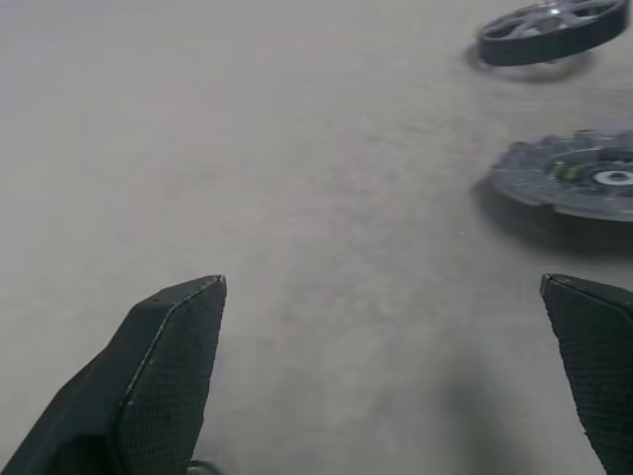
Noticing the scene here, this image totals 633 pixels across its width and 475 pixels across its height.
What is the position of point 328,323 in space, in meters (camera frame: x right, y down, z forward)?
(0.003, 0.022, 0.121)

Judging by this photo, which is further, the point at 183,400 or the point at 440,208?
the point at 440,208

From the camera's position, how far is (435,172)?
163mm

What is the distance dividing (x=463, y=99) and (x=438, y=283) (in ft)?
0.354

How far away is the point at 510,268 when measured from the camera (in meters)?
0.127

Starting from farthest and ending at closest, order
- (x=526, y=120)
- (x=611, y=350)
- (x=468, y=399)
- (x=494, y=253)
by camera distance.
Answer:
1. (x=526, y=120)
2. (x=494, y=253)
3. (x=468, y=399)
4. (x=611, y=350)

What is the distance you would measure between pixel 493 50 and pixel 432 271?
0.135 m

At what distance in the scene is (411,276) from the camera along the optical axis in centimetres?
13.0

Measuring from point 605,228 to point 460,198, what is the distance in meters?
0.042

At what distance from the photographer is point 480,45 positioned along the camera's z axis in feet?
0.744

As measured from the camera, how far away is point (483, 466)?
86mm

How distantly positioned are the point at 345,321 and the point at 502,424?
1.77 inches

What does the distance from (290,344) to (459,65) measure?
6.82 inches

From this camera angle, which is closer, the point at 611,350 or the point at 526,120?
the point at 611,350

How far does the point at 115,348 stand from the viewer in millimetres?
66

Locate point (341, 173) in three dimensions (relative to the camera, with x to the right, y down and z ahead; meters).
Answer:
(0.009, -0.023, 0.168)

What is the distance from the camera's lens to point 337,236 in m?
0.145

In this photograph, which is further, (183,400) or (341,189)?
(341,189)

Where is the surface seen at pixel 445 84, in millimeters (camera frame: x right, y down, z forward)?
(59, -69, 212)

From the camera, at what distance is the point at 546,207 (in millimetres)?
142

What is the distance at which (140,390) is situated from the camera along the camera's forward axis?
60mm

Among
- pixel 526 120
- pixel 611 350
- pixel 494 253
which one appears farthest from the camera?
pixel 526 120

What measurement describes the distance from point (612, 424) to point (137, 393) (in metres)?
0.070
